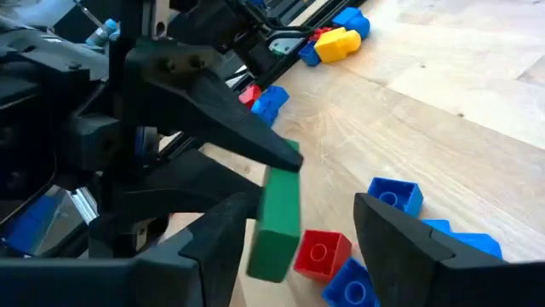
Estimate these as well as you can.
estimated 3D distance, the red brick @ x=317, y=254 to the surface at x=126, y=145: 14.6 cm
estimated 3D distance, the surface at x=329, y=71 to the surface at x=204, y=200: 31.8 cm
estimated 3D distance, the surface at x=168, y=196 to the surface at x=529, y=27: 31.9 cm
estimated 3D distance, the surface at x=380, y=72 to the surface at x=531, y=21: 13.2 cm
